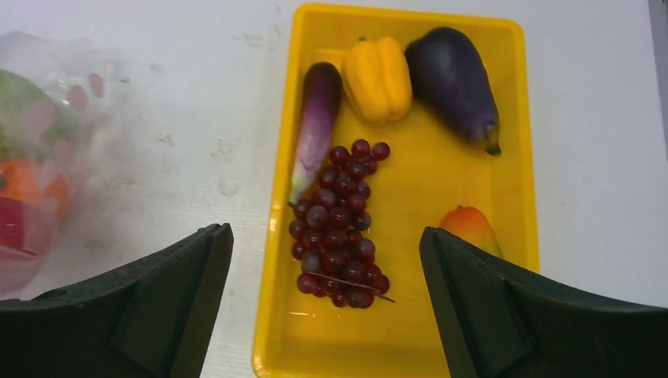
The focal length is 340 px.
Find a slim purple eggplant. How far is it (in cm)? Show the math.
Location: (323, 83)
Edges: (299, 132), (331, 136)
Span in pixels = sqrt((331 - 299)^2 + (136 - 132)^2) = 32 px
Real span: about 3.2 cm
Distance from the camera = focal length * real span / span in pixels = 340 * 3.2 / 32 = 34.0 cm
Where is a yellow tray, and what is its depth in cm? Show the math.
Location: (318, 340)
Edges: (273, 188), (535, 210)
Span in pixels = sqrt((535 - 273)^2 + (210 - 188)^2) = 263 px
Real span: about 24.5 cm
Distance from the camera = focal length * real span / span in pixels = 340 * 24.5 / 263 = 31.7 cm
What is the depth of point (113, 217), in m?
0.367
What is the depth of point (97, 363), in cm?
6.4
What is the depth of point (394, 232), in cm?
36.8
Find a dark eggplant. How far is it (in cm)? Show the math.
Location: (448, 74)
Edges: (434, 29), (468, 143)
Span in pixels = sqrt((468 - 434)^2 + (143 - 29)^2) = 119 px
Real span: about 12.4 cm
Distance from the camera = focal length * real span / span in pixels = 340 * 12.4 / 119 = 35.4 cm
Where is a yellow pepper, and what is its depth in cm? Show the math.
Location: (374, 66)
Edges: (370, 41), (383, 123)
Span in pixels = sqrt((383 - 370)^2 + (123 - 41)^2) = 83 px
Real span: about 8.3 cm
Distance from the camera = focal length * real span / span in pixels = 340 * 8.3 / 83 = 34.0 cm
